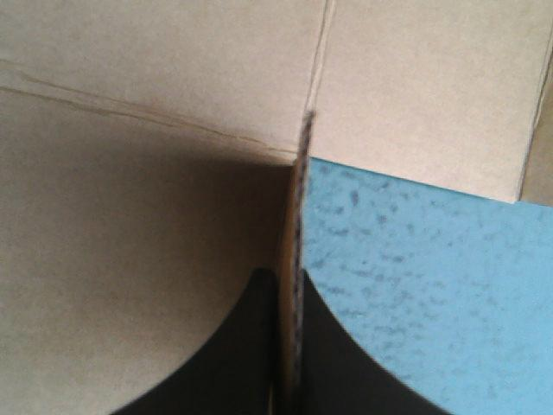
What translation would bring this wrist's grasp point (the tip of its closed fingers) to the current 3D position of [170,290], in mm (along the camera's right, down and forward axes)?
(-38, 4, 27)

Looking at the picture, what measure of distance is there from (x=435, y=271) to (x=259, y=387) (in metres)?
0.141

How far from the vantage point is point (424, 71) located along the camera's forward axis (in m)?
0.178

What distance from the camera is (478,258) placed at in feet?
0.639

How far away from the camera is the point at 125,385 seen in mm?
147

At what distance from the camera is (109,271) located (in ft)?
0.462

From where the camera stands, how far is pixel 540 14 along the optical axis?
19.6 cm

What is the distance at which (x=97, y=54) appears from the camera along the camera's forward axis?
5.23 inches

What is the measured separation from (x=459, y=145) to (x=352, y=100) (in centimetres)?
5.6

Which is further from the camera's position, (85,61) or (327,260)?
(327,260)

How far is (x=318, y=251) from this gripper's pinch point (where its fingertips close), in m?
0.046

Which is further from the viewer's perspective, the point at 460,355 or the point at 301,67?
the point at 460,355

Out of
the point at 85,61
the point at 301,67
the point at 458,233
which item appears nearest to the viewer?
the point at 85,61

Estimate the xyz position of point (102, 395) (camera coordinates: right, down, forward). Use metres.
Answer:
(-0.058, 0.070, 0.144)

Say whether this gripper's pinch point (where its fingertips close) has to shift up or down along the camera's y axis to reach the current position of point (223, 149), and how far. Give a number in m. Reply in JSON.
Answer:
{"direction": "up", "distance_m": 0.046}

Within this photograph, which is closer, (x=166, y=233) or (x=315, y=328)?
(x=315, y=328)

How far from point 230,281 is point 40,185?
0.231ft

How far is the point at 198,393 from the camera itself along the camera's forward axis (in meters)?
0.064

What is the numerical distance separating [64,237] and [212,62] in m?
0.074

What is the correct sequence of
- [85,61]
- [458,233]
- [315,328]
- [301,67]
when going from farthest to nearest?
[458,233] → [301,67] → [85,61] → [315,328]

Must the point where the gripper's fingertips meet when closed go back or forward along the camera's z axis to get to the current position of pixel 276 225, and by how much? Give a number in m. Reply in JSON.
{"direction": "forward", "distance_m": 0.039}

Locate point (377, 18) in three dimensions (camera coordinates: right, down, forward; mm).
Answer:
(40, -66, 168)

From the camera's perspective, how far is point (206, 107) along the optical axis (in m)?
0.147

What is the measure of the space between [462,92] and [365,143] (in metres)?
0.053

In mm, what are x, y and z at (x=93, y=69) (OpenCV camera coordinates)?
(-56, -36, 133)

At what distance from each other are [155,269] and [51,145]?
0.051 metres

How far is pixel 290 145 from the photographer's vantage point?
0.160 metres
